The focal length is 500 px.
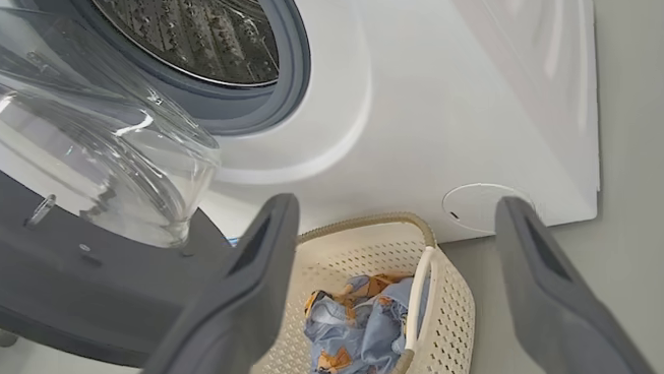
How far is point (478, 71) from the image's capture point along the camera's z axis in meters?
0.40

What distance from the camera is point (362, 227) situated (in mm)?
637

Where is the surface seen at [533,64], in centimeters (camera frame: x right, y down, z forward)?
(19.7, -11.8, 45.8)

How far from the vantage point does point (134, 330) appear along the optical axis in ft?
1.03

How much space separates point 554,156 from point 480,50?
0.474ft

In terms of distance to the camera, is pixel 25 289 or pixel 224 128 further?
pixel 224 128

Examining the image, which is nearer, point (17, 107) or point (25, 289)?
point (25, 289)

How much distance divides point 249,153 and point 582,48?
17.91 inches

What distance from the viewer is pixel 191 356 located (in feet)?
0.24

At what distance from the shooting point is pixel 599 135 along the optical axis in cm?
60.3

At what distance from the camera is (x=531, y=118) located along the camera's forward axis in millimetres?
427

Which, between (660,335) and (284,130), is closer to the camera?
(660,335)

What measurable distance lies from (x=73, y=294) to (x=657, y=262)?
49.1 cm

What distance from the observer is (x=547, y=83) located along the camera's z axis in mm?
479

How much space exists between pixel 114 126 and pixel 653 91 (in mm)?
604

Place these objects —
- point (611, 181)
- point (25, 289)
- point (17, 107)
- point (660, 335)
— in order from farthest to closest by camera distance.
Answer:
point (611, 181), point (660, 335), point (17, 107), point (25, 289)

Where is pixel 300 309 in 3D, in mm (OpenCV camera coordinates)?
(-40, 169, 723)

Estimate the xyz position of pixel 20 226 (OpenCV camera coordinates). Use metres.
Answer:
(-0.173, 0.021, 0.297)

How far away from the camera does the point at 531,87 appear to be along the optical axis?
44.1 centimetres

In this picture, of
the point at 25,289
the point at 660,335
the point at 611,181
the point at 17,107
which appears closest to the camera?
the point at 25,289

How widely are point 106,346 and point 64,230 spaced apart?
7.6cm

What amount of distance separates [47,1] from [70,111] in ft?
0.72

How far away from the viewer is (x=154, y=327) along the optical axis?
325 millimetres
